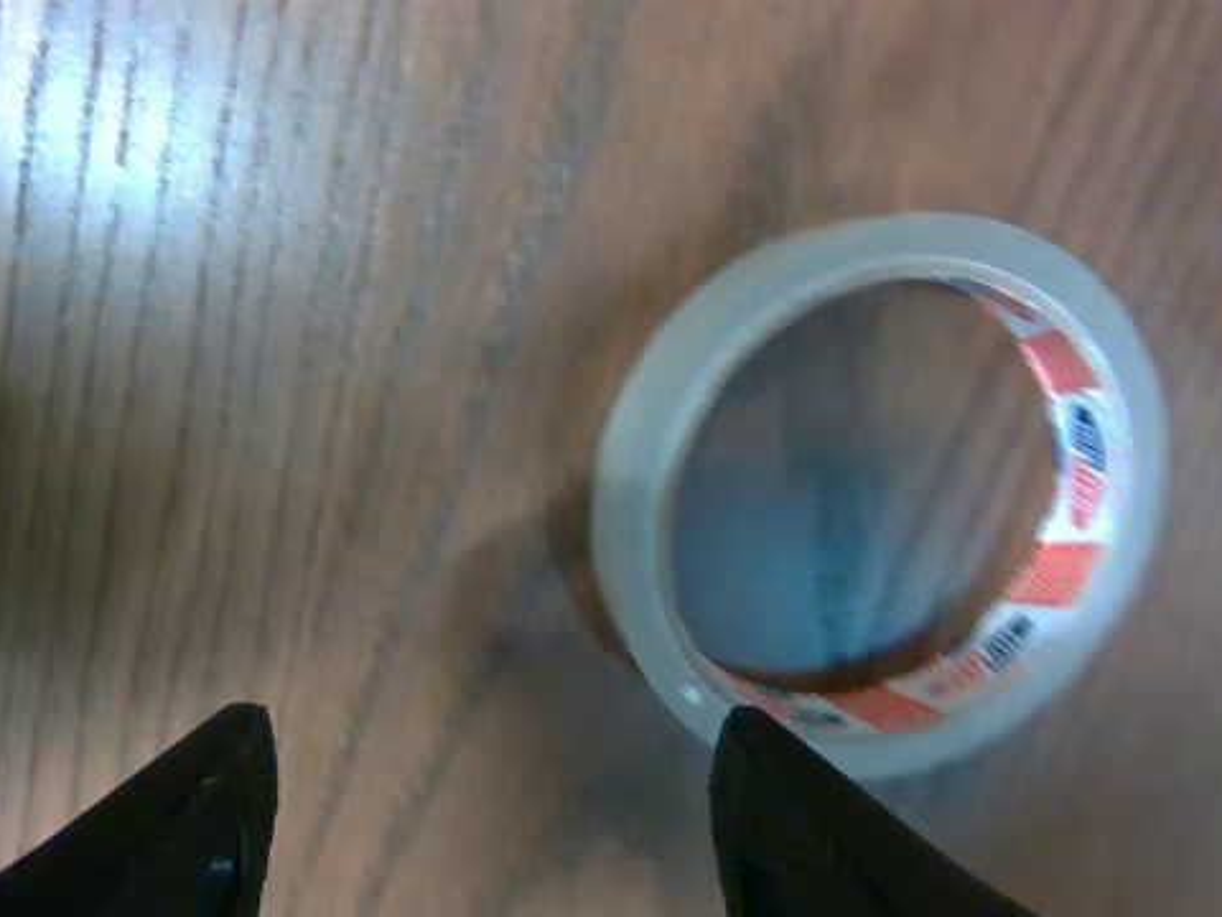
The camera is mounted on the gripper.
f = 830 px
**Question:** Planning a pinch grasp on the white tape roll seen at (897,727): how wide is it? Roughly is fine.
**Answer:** 10 cm

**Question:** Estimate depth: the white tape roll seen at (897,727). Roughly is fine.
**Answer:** 14 cm

